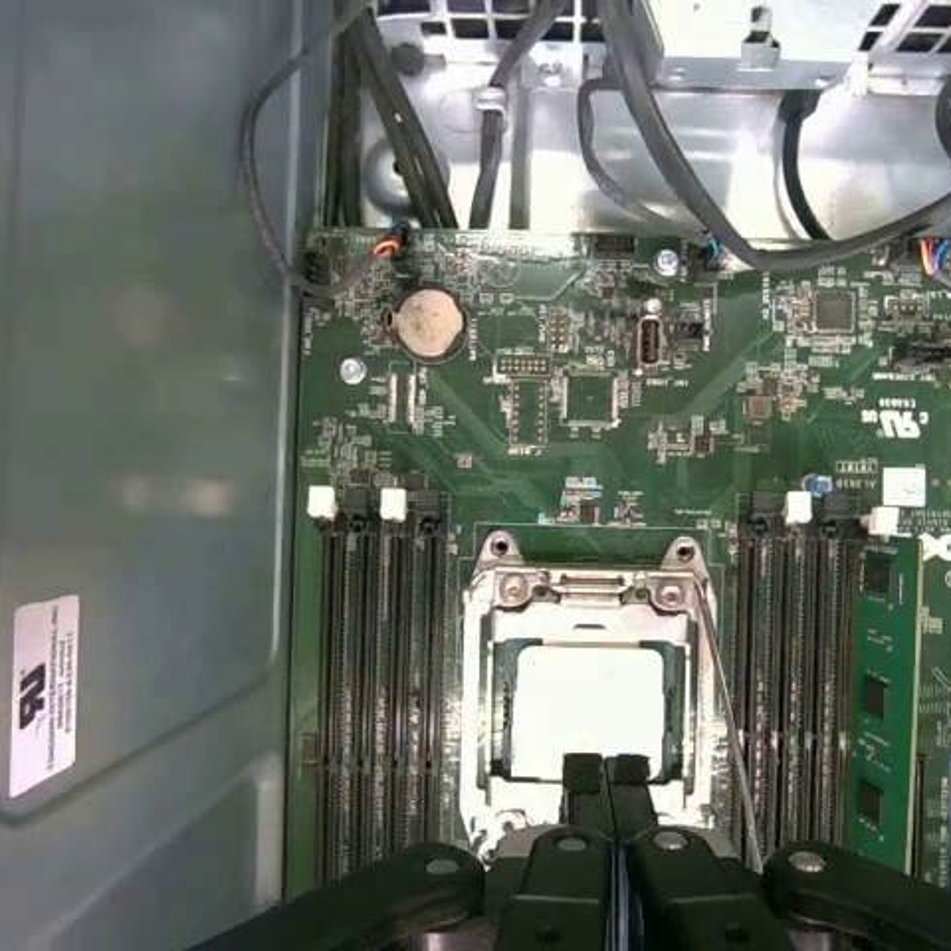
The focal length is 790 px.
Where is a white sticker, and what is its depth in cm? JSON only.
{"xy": [44, 629], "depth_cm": 12.8}
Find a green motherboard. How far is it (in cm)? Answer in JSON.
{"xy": [846, 430], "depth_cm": 23.8}
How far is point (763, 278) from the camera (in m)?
0.24
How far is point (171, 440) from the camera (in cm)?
16.8
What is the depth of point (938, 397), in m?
0.24
